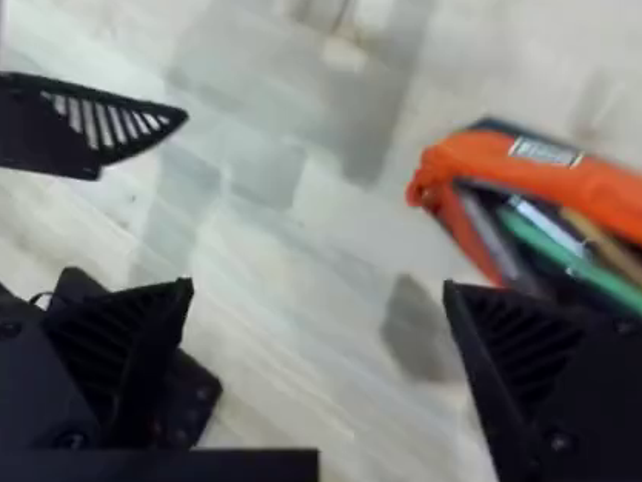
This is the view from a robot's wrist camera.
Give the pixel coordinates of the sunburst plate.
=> I can't spot any sunburst plate.
How far does the orange bag seen at 613,220 lie from the point of view of this shot?
=> I'd say 29.9 cm.
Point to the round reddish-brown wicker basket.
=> I can't spot any round reddish-brown wicker basket.
